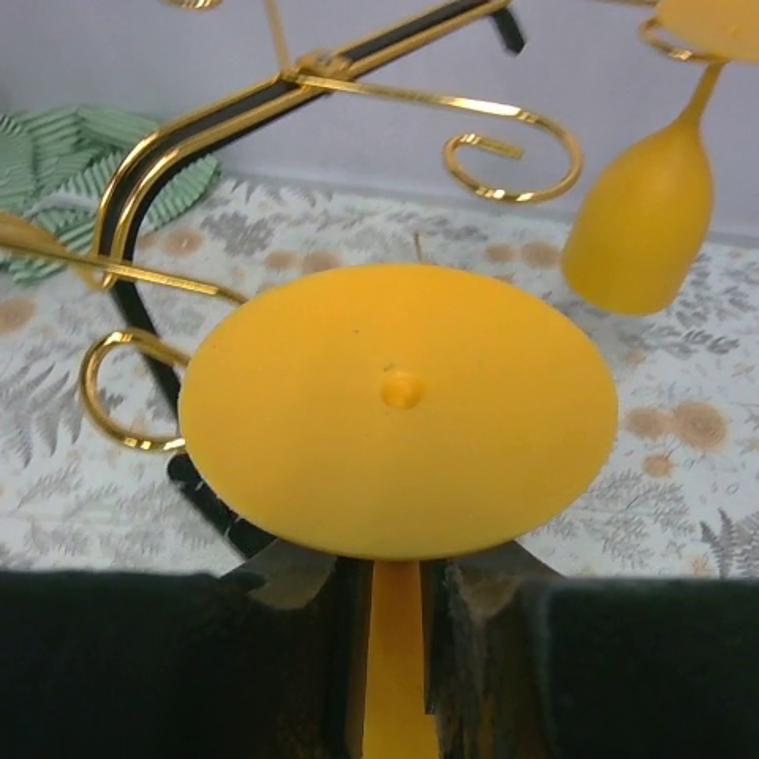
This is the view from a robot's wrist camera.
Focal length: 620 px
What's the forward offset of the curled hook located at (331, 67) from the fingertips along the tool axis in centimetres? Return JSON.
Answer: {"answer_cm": 20.0}
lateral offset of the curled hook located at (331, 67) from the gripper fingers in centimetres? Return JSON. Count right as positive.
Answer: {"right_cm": -3.1}
